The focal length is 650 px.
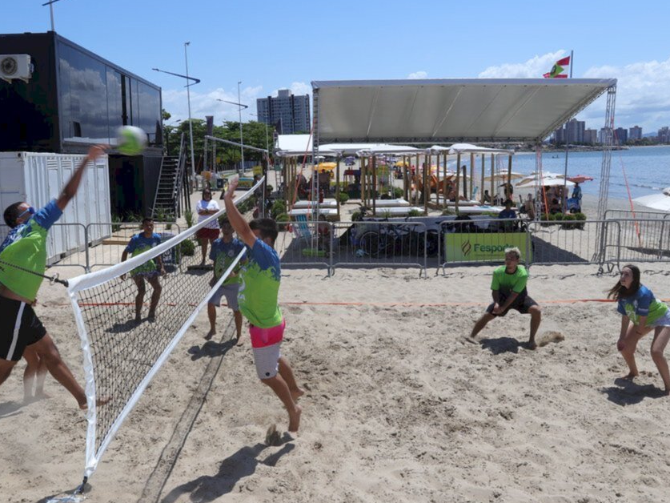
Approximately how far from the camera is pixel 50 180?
42.4 ft

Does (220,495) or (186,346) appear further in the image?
(186,346)

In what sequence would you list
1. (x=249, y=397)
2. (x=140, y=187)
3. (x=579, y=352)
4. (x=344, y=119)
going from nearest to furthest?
(x=249, y=397) → (x=579, y=352) → (x=344, y=119) → (x=140, y=187)

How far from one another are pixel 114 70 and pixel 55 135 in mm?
5085

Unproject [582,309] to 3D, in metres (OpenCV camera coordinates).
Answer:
(3.37, 0.79, 8.93)

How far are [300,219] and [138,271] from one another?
9.03 metres

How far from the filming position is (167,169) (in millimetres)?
22254

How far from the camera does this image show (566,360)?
6.88m

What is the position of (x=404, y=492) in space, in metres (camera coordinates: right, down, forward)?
(0.46, 1.58, 4.26)

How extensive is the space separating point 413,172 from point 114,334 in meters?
30.0

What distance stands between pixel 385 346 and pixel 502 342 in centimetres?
137

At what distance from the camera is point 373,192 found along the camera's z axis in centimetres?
2208

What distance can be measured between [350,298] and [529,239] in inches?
166

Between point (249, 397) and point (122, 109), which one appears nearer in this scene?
point (249, 397)

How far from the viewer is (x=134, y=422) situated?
520 centimetres

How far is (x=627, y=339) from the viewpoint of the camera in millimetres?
6226

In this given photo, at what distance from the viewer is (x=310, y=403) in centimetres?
573

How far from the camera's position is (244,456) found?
15.5 feet

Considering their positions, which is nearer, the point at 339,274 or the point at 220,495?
the point at 220,495

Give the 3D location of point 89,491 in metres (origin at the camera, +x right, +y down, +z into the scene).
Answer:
(-1.58, 1.55, 4.12)

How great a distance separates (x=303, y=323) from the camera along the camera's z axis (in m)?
8.10

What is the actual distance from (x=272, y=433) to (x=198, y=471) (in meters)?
0.68

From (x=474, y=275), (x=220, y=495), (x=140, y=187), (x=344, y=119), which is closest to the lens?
(x=220, y=495)
